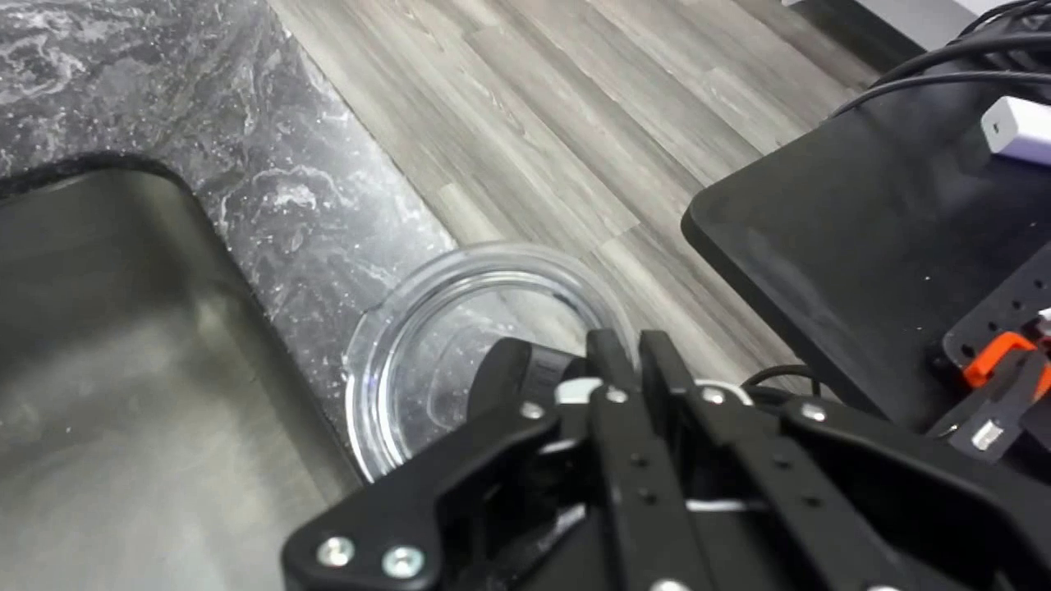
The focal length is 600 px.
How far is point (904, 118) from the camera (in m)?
0.385
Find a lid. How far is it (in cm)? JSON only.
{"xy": [497, 290], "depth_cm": 19.1}
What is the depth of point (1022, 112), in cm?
36.6
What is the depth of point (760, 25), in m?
1.757
